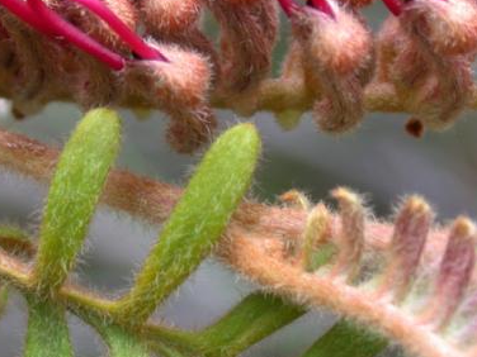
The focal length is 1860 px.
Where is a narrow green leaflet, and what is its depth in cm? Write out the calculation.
Position in the image: (194, 222)
Endpoints: (131, 320), (253, 125)
Span in the image = √((253 - 131)² + (320 - 125)²) = 230 px
True span ≈ 1.2 cm
Distance = focal length · true span / span in the image = 1860 · 1.2 / 230 = 9.7 cm
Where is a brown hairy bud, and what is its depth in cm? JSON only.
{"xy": [237, 12], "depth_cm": 10.2}
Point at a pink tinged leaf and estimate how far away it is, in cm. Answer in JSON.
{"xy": [453, 272], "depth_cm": 8.9}
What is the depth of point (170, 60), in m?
0.10
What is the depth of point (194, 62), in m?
0.10
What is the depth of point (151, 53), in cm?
10.1
